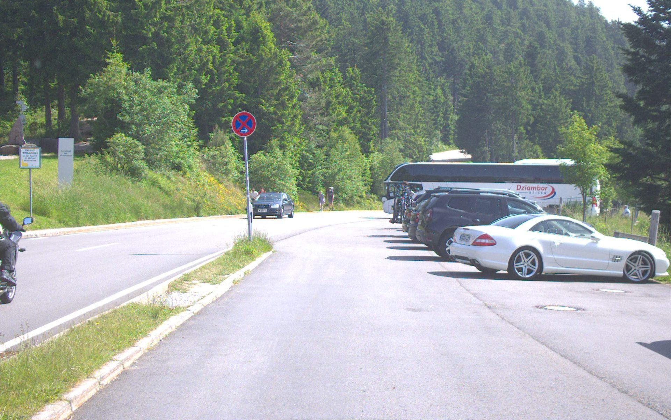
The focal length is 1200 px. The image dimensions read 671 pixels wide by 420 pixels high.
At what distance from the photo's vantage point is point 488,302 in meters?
17.9

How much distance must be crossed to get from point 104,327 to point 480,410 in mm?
4970

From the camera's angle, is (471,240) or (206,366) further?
(471,240)

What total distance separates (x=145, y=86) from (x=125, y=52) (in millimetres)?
9485

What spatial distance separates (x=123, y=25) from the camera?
76.9 metres

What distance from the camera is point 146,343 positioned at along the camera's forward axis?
37.7ft

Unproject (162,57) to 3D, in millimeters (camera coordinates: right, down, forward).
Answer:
(-11224, -9672, 78595)

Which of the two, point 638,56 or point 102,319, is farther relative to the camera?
point 638,56

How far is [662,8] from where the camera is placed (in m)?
38.8

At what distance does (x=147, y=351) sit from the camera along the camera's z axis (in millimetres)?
11019

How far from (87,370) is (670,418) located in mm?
4263

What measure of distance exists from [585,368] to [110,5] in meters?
68.9

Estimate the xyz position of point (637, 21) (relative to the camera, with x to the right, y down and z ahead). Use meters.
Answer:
(9.76, -5.87, 38.41)

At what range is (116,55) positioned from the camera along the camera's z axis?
78487 millimetres

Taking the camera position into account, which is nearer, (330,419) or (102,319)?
(330,419)

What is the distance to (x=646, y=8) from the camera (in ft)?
121

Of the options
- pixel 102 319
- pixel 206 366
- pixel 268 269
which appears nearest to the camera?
pixel 206 366

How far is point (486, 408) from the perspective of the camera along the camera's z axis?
346 inches

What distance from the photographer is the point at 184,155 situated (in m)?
74.0

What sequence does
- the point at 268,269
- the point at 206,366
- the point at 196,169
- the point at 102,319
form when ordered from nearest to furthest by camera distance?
1. the point at 206,366
2. the point at 102,319
3. the point at 268,269
4. the point at 196,169

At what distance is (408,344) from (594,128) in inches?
1299

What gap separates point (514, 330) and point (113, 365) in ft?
19.3

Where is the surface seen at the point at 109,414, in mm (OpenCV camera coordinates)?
(-1546, 1432, 8276)
